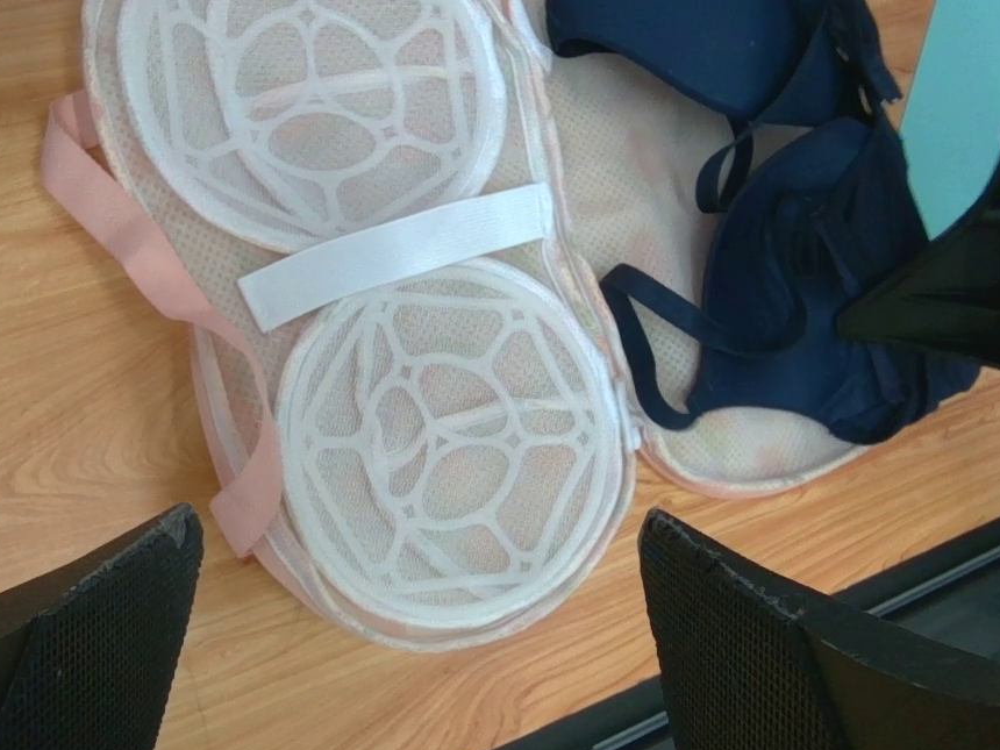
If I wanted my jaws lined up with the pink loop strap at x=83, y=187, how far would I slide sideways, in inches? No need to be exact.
5 inches left
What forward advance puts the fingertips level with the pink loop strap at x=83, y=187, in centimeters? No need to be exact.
16 centimeters
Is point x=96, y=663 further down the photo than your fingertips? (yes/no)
Yes
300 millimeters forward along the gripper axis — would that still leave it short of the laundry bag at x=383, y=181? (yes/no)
No
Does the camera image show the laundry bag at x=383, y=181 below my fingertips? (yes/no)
No
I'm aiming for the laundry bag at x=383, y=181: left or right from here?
Left
